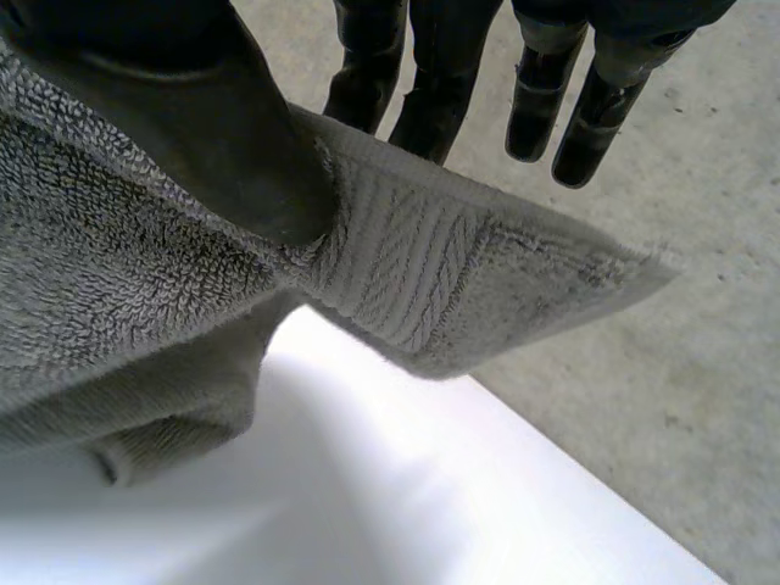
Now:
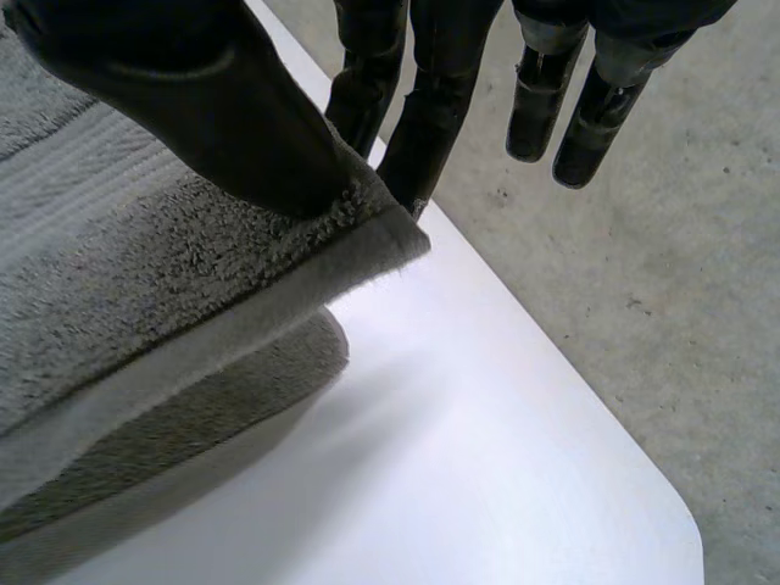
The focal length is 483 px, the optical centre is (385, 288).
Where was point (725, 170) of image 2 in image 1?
[720, 277]
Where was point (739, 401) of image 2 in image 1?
out of view
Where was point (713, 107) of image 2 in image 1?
[689, 223]
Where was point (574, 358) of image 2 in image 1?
[625, 492]
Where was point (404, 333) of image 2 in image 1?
[458, 514]
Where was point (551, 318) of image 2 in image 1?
[588, 452]
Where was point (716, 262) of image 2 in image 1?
[741, 366]
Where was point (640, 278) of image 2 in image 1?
[670, 394]
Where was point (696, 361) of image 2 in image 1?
[758, 473]
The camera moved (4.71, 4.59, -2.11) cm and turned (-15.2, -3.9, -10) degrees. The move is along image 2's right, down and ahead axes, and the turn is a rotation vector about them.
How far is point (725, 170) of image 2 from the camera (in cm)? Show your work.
Match in image 1: (720, 277)
Lens distortion: small
With the camera's turn undone = (720, 277) rotated by (15.2, 3.9, 10) degrees = (789, 209)
Parallax in x = 789 - 725 = 64 px
Pixels from centre = 789 - 385 = 404 px
Depth = (focal length × move right - pixels from centre × move ahead) / parallax = (483 × 4.71 - 404 × (-2.11)) / 64 = (2274.93 - (-852.44)) / 64 = 3127.37 / 64 = 48.9 cm
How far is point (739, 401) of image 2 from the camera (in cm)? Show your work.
Match in image 1: out of view, so can't triangulate
Depth ≈ 51.7 cm
